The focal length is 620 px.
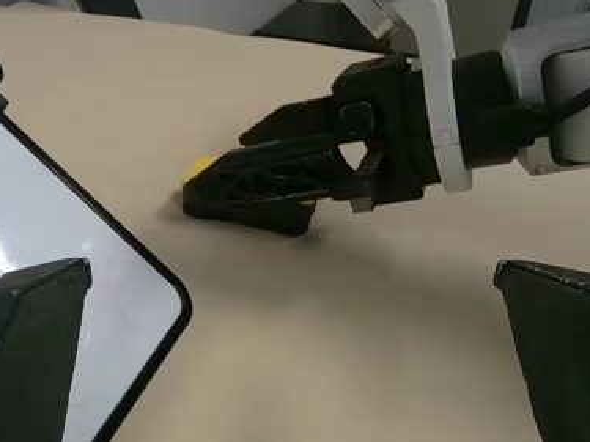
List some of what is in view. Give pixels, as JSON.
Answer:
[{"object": "eraser", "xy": [199, 169]}]

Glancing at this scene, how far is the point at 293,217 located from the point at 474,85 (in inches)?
4.10

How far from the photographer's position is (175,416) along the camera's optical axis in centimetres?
20.3

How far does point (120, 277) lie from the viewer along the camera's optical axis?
0.711 feet

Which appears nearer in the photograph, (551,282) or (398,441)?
(551,282)

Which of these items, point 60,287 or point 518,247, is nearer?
point 60,287

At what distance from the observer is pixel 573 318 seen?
0.08 metres

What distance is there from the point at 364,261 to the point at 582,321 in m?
0.21

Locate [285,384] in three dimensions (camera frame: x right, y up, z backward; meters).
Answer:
(-0.004, -0.059, -0.223)

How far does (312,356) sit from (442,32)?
12.9 cm

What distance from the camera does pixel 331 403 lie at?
219mm

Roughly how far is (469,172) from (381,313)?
6.9 centimetres

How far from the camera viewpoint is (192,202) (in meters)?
0.31

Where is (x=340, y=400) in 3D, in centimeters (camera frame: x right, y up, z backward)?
(1.6, -6.4, -22.1)

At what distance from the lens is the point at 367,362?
0.24 m

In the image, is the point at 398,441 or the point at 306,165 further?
the point at 306,165

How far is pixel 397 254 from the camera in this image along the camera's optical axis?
0.30 m

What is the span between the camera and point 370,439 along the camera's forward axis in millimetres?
208
